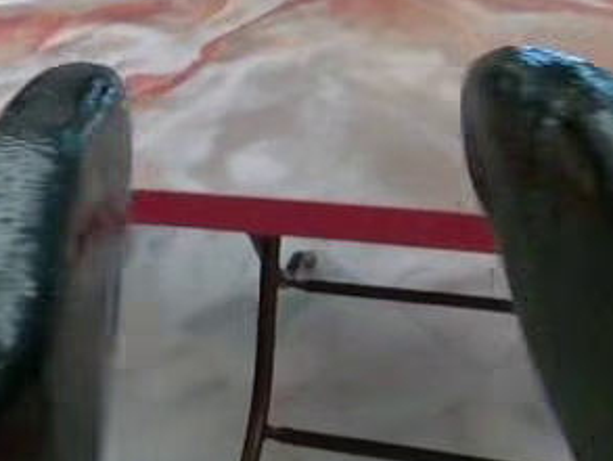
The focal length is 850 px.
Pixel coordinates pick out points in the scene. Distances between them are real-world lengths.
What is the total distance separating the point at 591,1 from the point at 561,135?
1.243 feet

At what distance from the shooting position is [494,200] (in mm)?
94

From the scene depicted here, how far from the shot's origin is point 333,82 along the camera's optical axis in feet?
1.243

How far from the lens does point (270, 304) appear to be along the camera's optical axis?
916 mm

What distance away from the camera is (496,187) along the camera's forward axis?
9.3cm

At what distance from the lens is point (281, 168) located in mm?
330

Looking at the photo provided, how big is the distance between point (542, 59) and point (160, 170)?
10.32 inches

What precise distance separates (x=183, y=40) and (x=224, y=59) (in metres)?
0.034

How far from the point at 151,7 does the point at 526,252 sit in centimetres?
40.8

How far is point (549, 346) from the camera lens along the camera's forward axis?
0.086 metres

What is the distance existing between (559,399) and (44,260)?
5.2 cm

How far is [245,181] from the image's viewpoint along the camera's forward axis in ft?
1.069

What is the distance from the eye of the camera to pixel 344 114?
14.09 inches

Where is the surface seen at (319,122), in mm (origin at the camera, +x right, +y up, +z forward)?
(4, 45, 354)

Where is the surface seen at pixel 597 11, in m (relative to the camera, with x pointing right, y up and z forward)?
(0.138, 0.105, 0.412)

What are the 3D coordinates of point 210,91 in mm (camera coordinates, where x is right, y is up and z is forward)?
(-44, 63, 381)

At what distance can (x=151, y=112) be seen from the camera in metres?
0.372
